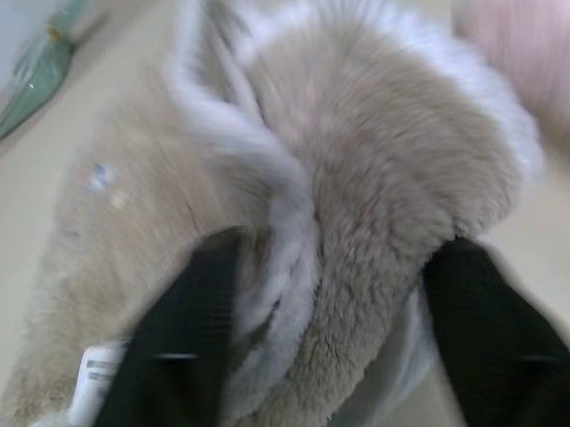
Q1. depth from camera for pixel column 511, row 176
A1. approx. 3.3 inches

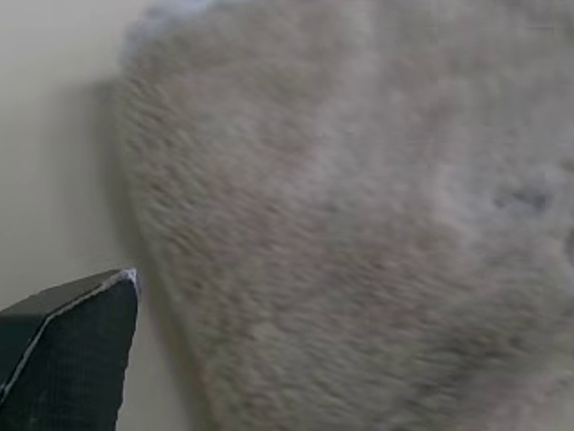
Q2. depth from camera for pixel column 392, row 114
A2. approx. 6.7 inches

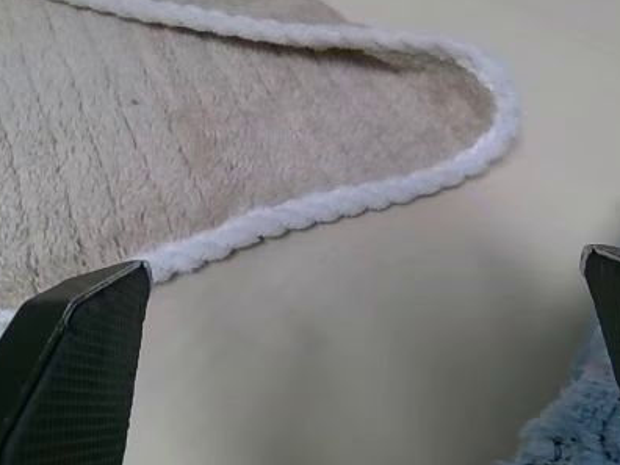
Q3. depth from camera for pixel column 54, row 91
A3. approx. 8.2 inches

